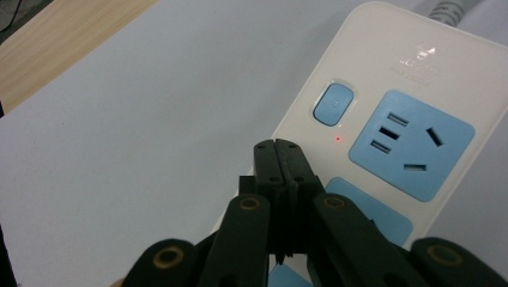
In order to be centred horizontally, the small red light would have to be shifted to the left.
In the camera's frame, moving the small red light seen at (338, 139) to where the blue switch button seen at (333, 103) is takes 0.1 centimetres left, 1.5 centimetres up and 0.3 centimetres forward.
